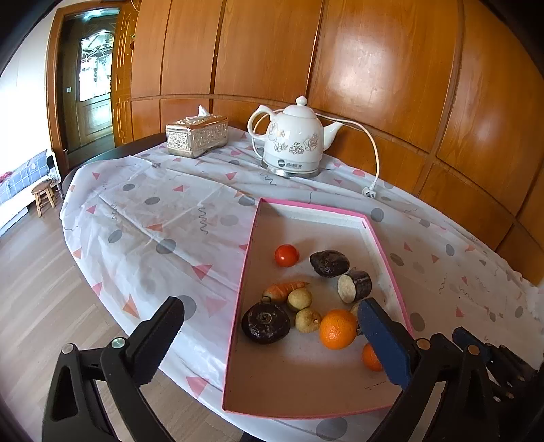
the small carrot located at (x=284, y=289) depth (from camera)	216 mm.
the red tomato located at (x=286, y=255) real width	30 mm.
the red tomato located at (x=286, y=255) compared to the white electric kettle located at (x=294, y=143), nearer	The red tomato.
3D distance between the white electric kettle located at (x=294, y=143) and the red tomato located at (x=286, y=255)	293 mm.
estimated depth of the tissue box located at (x=197, y=134)	491 mm.
